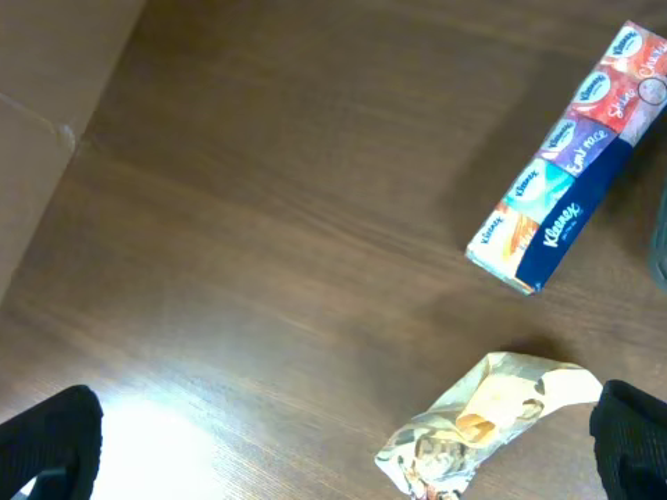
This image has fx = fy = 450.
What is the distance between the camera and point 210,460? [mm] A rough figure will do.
473

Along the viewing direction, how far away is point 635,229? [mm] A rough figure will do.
417

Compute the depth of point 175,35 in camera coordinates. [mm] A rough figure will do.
593

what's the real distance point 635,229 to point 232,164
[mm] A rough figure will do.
435

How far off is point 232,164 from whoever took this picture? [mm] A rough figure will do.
535

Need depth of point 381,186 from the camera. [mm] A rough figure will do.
487

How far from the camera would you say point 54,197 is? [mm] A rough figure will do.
587

